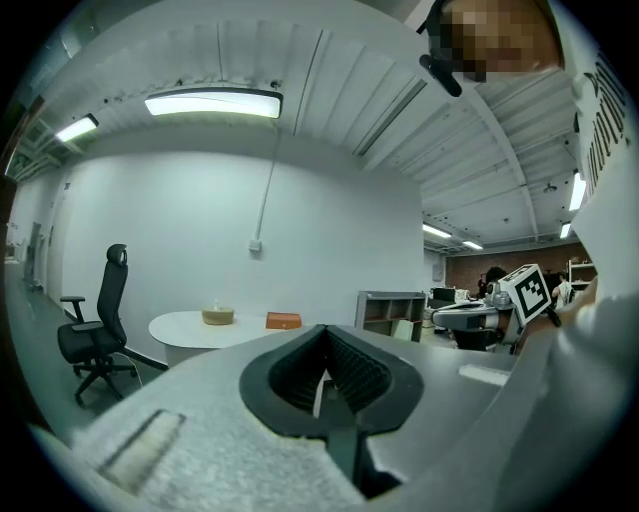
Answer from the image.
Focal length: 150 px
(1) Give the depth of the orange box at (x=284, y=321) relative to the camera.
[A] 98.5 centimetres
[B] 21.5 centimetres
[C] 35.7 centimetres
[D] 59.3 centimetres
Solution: A
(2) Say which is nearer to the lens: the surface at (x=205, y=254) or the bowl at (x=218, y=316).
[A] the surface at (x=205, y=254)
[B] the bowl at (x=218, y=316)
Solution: B
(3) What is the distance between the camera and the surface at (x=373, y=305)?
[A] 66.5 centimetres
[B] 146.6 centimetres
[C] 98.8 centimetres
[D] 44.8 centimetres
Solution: B
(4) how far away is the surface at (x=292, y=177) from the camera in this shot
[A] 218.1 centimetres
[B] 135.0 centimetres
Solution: B
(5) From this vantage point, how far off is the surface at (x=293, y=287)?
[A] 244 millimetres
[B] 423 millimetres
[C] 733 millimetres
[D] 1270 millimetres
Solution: D
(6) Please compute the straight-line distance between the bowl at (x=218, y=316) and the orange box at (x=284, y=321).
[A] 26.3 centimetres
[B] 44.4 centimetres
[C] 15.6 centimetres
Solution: B
